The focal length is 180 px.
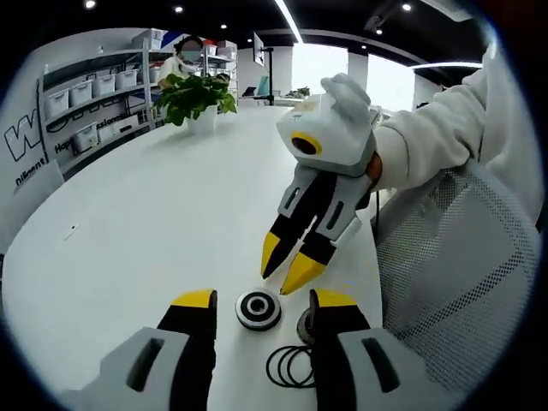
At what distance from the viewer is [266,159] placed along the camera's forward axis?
46.5 cm

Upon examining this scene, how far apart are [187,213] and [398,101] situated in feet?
20.365

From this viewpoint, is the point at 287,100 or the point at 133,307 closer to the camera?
the point at 133,307

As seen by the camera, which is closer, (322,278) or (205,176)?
(322,278)

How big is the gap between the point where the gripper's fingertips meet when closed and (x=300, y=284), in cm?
4.9

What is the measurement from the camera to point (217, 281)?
191 millimetres

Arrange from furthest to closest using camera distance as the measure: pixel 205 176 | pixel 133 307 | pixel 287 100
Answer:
1. pixel 287 100
2. pixel 205 176
3. pixel 133 307

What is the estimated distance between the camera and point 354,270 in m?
0.202

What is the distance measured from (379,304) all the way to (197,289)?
21.1 centimetres

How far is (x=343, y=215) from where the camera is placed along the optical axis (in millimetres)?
147

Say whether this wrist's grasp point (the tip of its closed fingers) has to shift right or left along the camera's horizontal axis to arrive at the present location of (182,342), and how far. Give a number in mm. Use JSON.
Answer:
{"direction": "left", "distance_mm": 38}

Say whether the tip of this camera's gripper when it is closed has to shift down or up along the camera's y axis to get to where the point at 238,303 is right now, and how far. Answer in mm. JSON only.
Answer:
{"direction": "down", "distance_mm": 31}

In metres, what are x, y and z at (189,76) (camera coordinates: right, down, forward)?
(-0.339, -0.558, 0.560)

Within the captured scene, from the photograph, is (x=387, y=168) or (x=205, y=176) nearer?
(x=387, y=168)

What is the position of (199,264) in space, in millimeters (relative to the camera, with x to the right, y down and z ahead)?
(-88, 70, 208)

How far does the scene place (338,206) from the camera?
0.505 feet

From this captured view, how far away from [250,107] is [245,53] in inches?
162.04

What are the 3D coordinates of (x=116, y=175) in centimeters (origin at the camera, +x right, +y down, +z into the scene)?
(-50.3, -10.7, 42.7)

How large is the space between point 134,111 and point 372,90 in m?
5.775

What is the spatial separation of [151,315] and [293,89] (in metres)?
5.623

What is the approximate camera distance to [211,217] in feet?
0.916

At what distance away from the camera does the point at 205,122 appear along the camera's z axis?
0.690m

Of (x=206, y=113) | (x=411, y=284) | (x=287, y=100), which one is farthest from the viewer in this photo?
(x=287, y=100)

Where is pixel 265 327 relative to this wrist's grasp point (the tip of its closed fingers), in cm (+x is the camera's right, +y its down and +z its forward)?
(-0.8, 5.1, 2.5)

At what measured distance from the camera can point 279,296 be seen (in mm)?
178

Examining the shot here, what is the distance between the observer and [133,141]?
79.7 centimetres

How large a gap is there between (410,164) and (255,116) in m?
1.116
